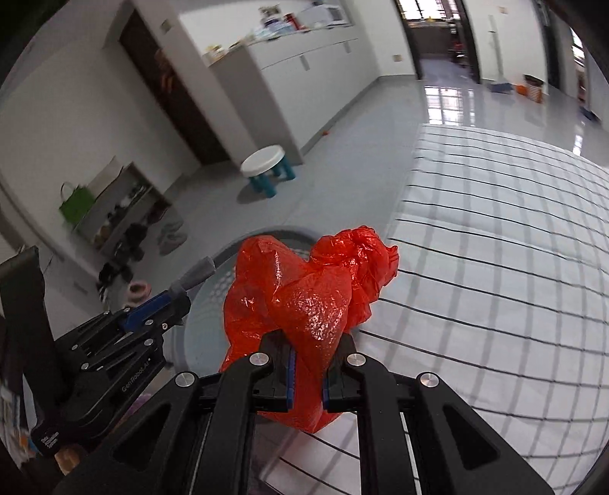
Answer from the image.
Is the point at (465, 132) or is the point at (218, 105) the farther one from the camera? point at (218, 105)
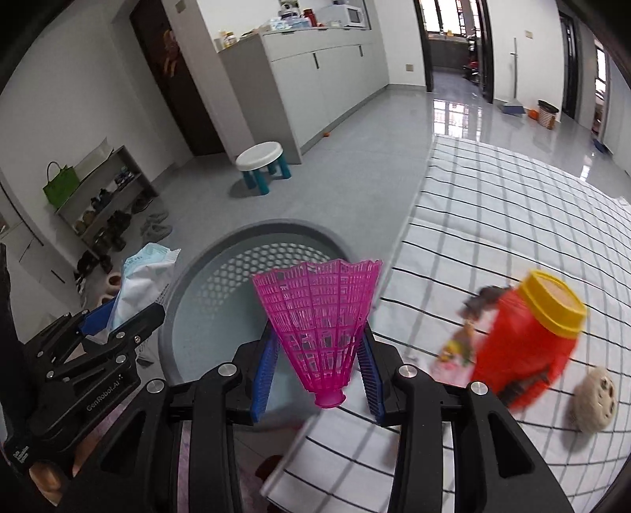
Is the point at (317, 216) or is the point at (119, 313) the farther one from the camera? point at (317, 216)
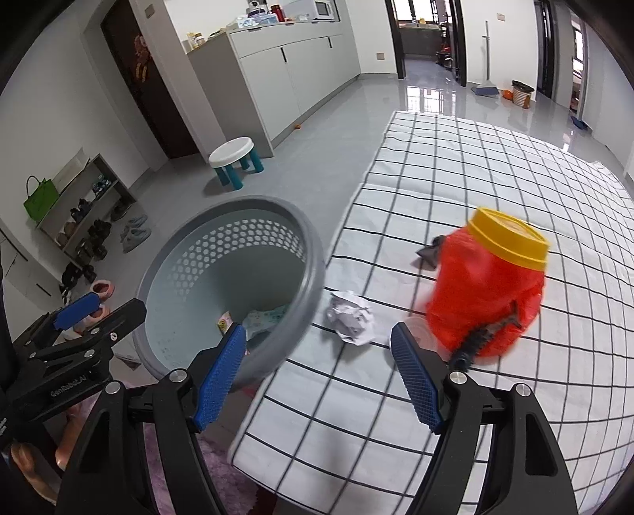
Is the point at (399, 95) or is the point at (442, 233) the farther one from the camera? point at (399, 95)
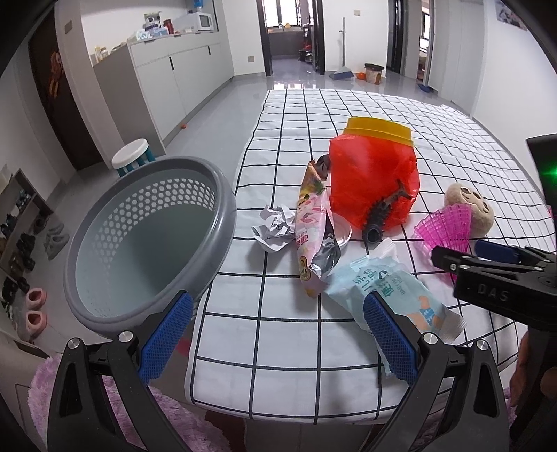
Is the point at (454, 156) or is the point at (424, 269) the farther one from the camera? point at (454, 156)
